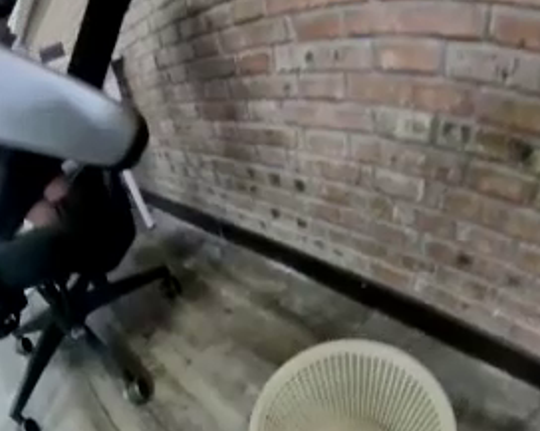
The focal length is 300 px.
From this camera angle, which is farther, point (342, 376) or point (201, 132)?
point (201, 132)

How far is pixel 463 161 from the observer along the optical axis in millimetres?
453

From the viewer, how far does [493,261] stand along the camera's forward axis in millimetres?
463

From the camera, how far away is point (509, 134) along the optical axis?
0.378 meters

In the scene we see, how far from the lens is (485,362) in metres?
0.525

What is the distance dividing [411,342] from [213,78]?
88.3 cm

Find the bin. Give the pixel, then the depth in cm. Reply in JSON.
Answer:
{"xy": [354, 402], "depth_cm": 45.4}

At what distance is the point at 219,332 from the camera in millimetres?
826

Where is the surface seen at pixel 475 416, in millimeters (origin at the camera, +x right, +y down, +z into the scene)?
(431, 410, 436)

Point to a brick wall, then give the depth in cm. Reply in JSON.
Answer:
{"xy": [489, 52], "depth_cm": 36.1}

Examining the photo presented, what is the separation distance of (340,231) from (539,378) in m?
0.605

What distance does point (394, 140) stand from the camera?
54.1cm

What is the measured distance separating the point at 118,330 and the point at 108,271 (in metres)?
0.326

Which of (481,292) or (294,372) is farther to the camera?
(481,292)

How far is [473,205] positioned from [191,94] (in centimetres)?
85.4

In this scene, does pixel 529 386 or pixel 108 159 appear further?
pixel 529 386

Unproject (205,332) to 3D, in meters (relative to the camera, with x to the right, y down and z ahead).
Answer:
(-0.200, 0.332, 0.839)

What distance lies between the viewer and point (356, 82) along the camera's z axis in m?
0.551

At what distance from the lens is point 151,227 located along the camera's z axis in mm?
1488
